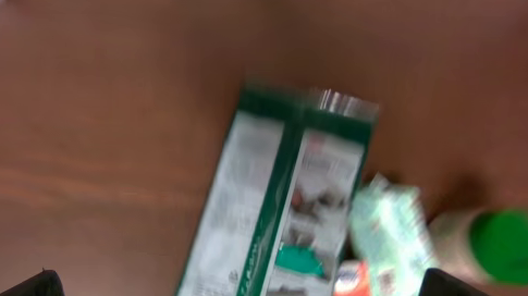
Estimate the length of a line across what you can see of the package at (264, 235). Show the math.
True size ~ 13.0 cm
Edge pixels: (201, 221), (340, 252)
Apparent size = sqrt((340 - 201)**2 + (252 - 221)**2) = 142 px
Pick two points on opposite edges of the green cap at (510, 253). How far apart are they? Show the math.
True size ~ 6.2 cm
Edge pixels: (510, 210), (510, 282)
Apparent size = 282 - 210 = 72 px
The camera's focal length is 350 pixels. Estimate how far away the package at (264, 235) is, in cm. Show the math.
Depth = focal length * true size / apparent size = 350 * 13.0 / 142 = 32.0 cm
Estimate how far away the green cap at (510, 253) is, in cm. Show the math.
Depth = focal length * true size / apparent size = 350 * 6.2 / 72 = 30.1 cm
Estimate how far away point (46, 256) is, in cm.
32.7
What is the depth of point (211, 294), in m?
0.309
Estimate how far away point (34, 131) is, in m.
0.348
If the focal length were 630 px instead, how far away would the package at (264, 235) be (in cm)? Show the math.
Depth = focal length * true size / apparent size = 630 * 13.0 / 142 = 57.7 cm
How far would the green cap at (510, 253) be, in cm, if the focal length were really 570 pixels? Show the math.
Depth = focal length * true size / apparent size = 570 * 6.2 / 72 = 49.1 cm
